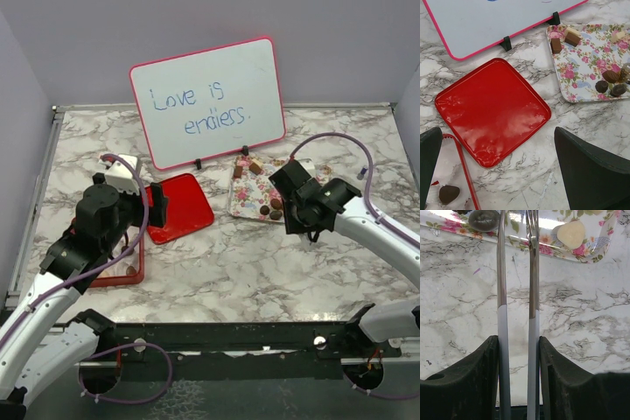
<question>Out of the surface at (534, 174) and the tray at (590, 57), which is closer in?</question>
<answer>surface at (534, 174)</answer>
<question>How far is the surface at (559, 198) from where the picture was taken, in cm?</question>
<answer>35.6</answer>
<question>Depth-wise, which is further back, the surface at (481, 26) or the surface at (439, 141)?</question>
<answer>surface at (481, 26)</answer>
